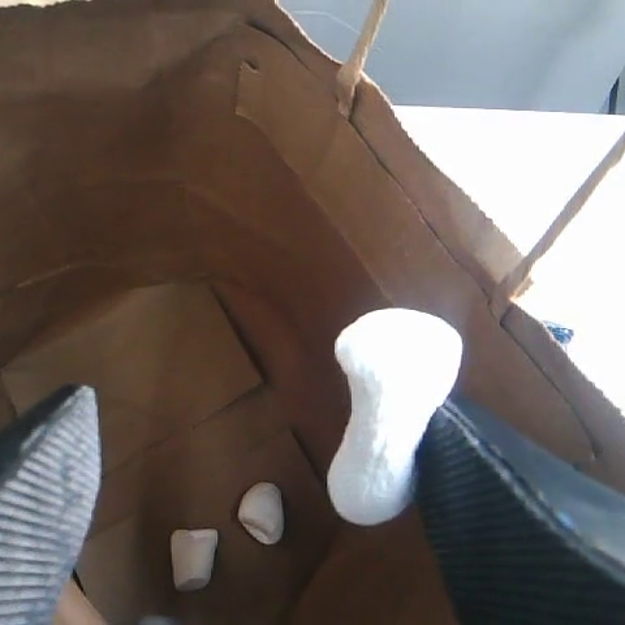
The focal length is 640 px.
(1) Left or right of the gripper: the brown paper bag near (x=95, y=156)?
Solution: Hmm, left.
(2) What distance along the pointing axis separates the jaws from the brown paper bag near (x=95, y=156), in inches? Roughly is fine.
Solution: Something like 7 inches.
